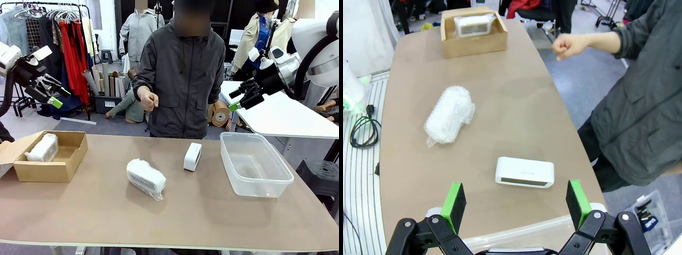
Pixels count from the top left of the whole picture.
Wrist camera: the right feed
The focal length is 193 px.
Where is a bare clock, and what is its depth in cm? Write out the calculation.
Pixel: (524, 172)
Edge pixels: (496, 169), (554, 176)
Apparent size = √((554 - 496)² + (176 - 169)²) = 58 px
True size ≈ 13.3 cm
Distance = focal length · true size / apparent size = 193 · 13.3 / 58 = 44.3 cm
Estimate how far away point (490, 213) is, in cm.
43.8
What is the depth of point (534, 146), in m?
0.536
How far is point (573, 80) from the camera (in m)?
1.989
